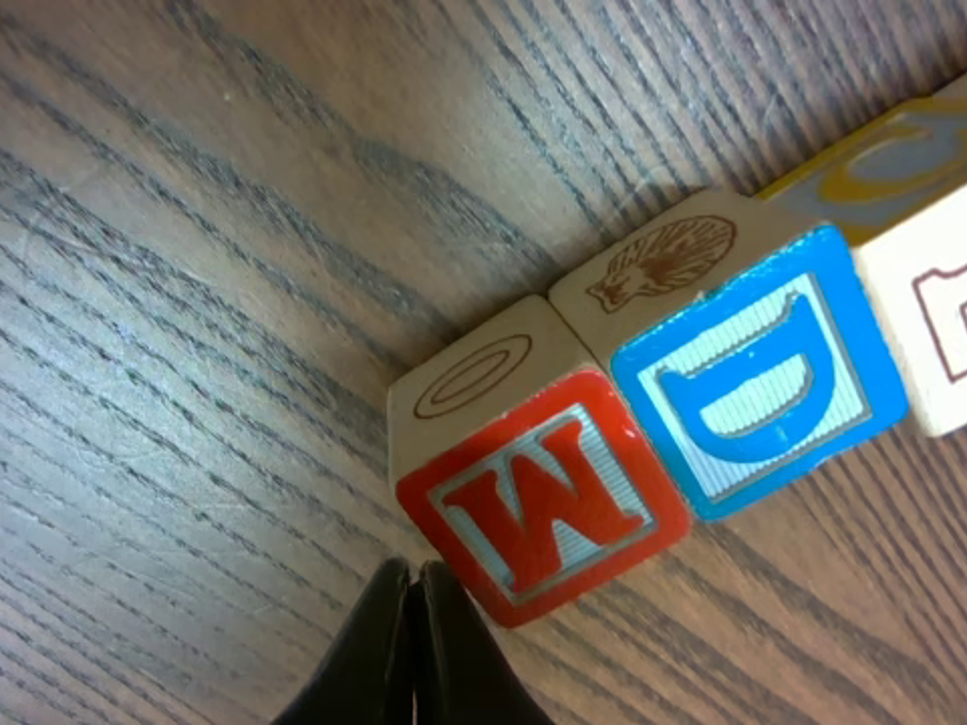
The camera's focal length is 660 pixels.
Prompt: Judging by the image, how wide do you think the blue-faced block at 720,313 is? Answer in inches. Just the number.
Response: 1.1

